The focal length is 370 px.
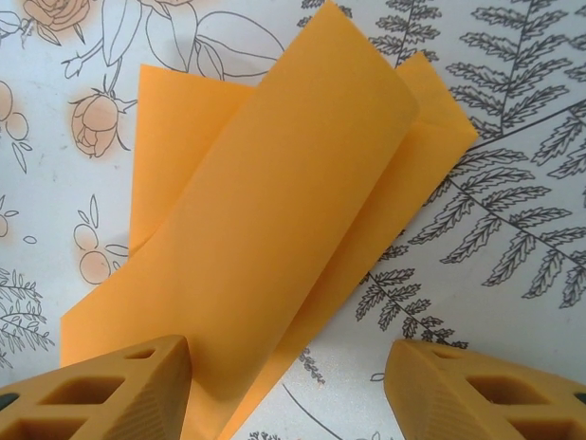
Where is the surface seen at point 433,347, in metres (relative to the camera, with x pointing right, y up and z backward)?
(0.031, -0.028, -0.083)

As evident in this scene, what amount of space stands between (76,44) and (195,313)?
0.08 metres

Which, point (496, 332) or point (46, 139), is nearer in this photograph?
point (496, 332)

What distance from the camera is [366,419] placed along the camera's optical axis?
0.10 meters

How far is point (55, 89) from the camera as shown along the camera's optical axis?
0.11 m

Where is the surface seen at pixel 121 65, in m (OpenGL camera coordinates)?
(-0.046, 0.042, -0.100)

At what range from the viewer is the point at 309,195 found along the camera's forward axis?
0.07m

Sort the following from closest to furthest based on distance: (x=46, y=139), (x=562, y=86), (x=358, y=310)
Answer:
(x=562, y=86), (x=358, y=310), (x=46, y=139)

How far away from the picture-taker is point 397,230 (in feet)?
0.27

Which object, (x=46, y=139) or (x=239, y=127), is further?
(x=46, y=139)

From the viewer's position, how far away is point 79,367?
74mm

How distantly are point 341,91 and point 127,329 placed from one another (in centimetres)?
8.3

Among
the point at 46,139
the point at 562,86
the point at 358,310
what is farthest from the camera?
the point at 46,139

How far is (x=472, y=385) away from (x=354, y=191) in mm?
44

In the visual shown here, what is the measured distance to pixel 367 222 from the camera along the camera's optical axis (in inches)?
3.25

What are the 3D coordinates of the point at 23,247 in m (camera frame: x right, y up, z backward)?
(-0.093, -0.010, -0.127)

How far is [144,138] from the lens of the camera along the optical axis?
0.10 metres

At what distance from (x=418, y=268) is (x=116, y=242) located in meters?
0.09

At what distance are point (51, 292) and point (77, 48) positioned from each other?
80 mm

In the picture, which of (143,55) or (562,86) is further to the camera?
(143,55)

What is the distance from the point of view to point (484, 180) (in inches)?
3.03

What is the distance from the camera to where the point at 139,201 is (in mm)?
105

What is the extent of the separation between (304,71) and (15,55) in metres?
0.10
